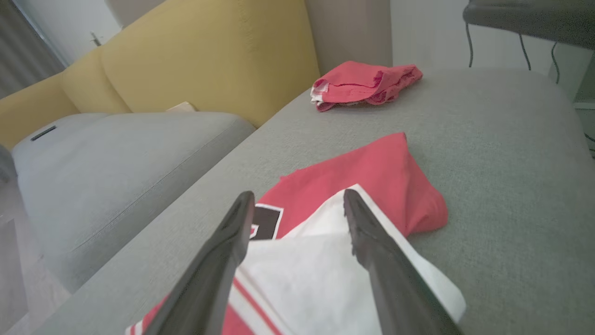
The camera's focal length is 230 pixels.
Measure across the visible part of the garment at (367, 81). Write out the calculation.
True size: about 19.5 cm
Opposite edges: (311, 89), (422, 75)
Size in the image = sqrt((422 - 311)^2 + (89 - 75)^2) = 112 px
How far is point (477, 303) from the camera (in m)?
0.144
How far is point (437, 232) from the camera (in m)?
0.184
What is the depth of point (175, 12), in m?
0.650
